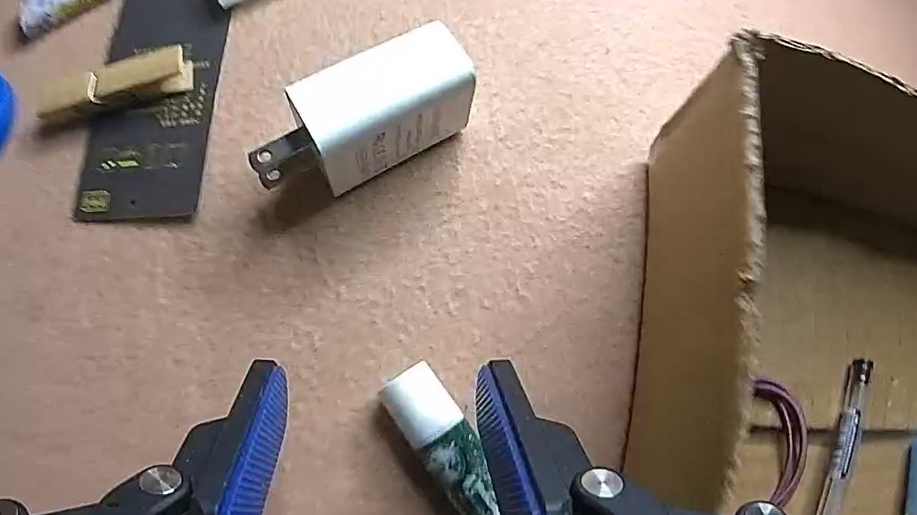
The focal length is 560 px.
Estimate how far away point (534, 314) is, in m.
0.155
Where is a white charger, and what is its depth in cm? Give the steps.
Position in the image: (394, 99)
Edges: (256, 171), (469, 58)
Size in pixels = sqrt((469 - 256)^2 + (171 - 58)^2) = 241 px
Real size: about 6.4 cm
Depth = focal length * real size / size in pixels = 560 * 6.4 / 241 = 14.9 cm
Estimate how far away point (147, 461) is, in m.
0.148
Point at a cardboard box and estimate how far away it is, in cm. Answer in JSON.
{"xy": [832, 213], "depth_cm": 15.0}
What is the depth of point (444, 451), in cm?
13.2
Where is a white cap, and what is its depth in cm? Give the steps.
Position in the image: (414, 397)
Edges: (399, 374), (440, 434)
Size in pixels = sqrt((440 - 399)^2 + (434 - 374)^2) = 73 px
Real size: about 1.9 cm
Depth = focal length * real size / size in pixels = 560 * 1.9 / 73 = 14.6 cm
